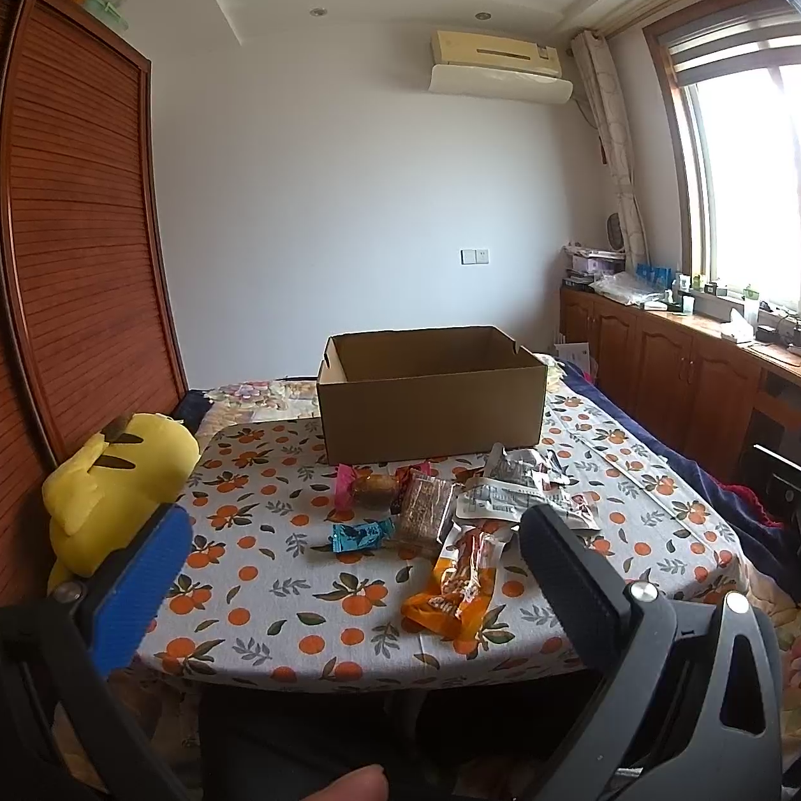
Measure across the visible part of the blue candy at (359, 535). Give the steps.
Actual size ~ 6.8 cm
Endpoints: (329, 540), (395, 531)
Apparent size = sqrt((395 - 329)**2 + (540 - 531)**2) = 67 px
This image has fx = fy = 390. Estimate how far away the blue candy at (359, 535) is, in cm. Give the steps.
Depth = focal length * actual size / apparent size = 390 * 6.8 / 67 = 39.6 cm
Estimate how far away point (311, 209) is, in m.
2.007
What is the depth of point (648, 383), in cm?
147.4
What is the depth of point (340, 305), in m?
2.228
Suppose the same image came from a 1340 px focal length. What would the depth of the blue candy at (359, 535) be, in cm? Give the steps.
Depth = focal length * actual size / apparent size = 1340 * 6.8 / 67 = 136.0 cm
